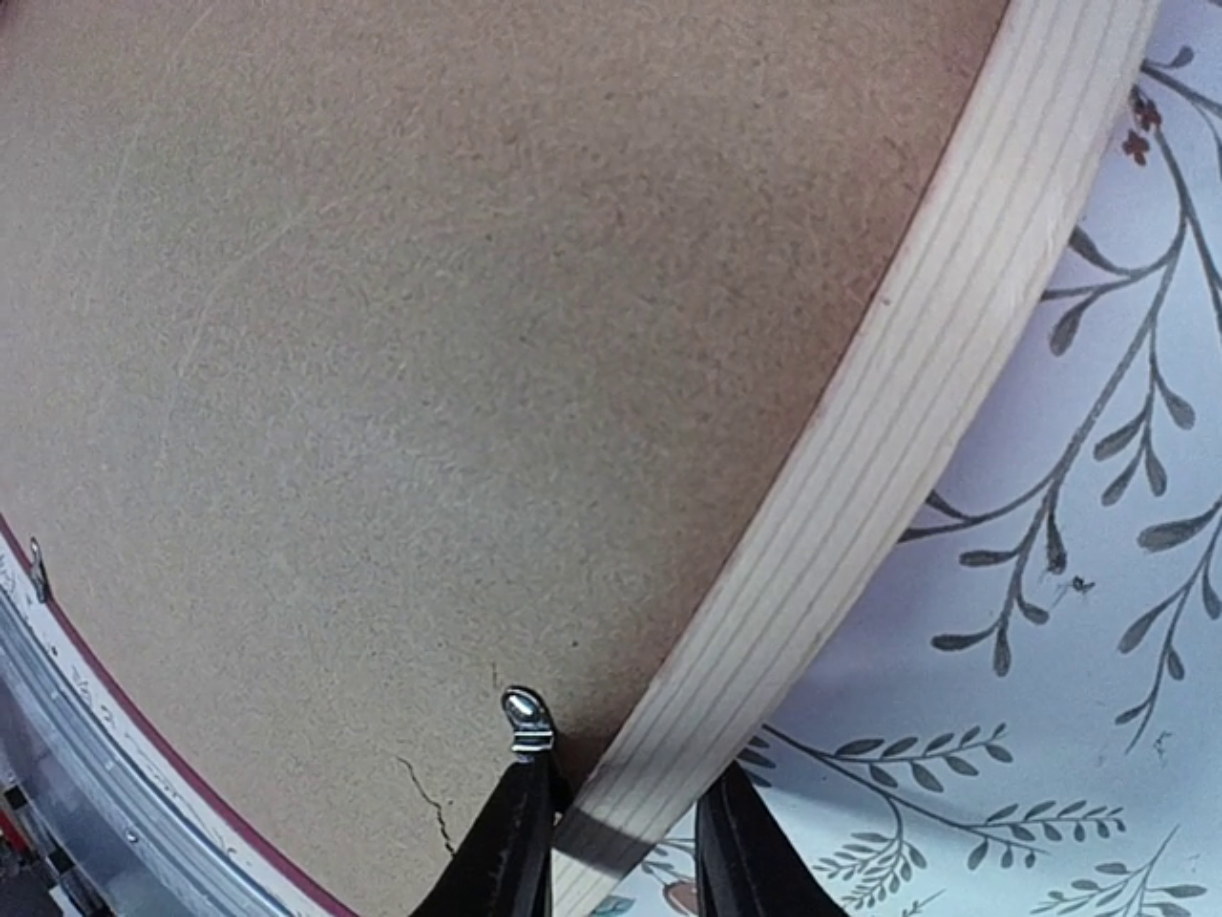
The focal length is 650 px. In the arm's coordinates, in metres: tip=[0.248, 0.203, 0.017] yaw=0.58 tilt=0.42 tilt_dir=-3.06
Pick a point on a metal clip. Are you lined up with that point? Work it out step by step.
Metal clip: at (524, 707)
Spot straight below the gripper: (622, 787)
Offset right in the picture ~ -0.018 m
Offset up in the picture ~ 0.011 m
Picture right, in the arm's axes = (cos(yaw), sin(yaw)) = (cos(0.58), sin(0.58)) = (0.836, 0.548)
Picture up, in the arm's axes = (-sin(yaw), cos(yaw)) = (-0.548, 0.836)
Move = offset right * picture right + offset up * picture up = -0.018 * (0.836, 0.548) + 0.011 * (-0.548, 0.836) = (-0.021, -0.001) m
Target = tip + move = (0.248, 0.203) + (-0.021, -0.001) = (0.227, 0.202) m
Length of the move = sqrt((-0.021)**2 + (-0.001)**2) = 0.021 m
Lined up (within 0.02 m)? 0.021 >= 0.02, so no
